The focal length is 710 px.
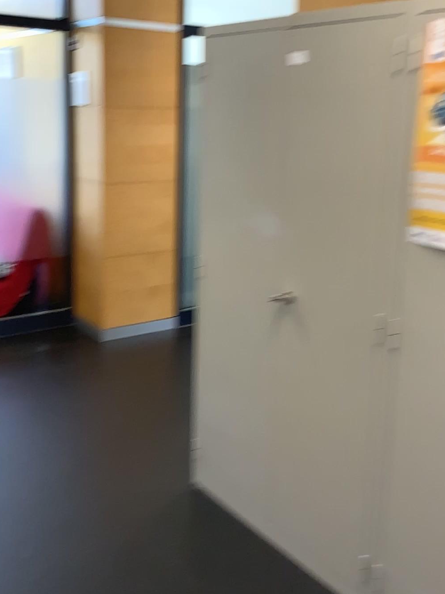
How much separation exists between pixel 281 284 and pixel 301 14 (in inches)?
42.0

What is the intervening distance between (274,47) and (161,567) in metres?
1.84

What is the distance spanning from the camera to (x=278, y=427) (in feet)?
8.38

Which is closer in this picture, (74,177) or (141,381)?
(141,381)

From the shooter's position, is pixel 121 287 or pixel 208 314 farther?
pixel 121 287

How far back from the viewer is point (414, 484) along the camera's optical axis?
2097mm

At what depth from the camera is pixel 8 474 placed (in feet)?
10.3

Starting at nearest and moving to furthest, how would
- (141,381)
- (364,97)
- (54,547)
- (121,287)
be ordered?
(364,97), (54,547), (141,381), (121,287)

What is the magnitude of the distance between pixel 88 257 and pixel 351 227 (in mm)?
2925

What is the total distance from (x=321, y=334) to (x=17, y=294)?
10.3 ft

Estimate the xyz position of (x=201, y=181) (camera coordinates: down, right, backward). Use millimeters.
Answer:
(-443, -81, -2690)

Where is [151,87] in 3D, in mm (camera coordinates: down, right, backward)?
(-1426, -485, -4733)

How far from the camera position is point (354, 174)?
210 cm

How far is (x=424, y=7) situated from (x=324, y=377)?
1.16 meters

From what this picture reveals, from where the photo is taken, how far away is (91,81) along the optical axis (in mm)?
4442

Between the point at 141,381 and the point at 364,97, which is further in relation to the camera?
the point at 141,381

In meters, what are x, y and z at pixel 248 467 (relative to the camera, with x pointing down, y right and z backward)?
(0.64, 0.10, -2.74)

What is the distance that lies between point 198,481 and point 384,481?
3.42ft

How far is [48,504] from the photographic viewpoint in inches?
115

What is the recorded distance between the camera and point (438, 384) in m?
1.98

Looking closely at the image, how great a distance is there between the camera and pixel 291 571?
8.43 ft

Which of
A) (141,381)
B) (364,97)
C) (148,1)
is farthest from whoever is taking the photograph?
(148,1)

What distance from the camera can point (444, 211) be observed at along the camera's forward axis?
1868 millimetres
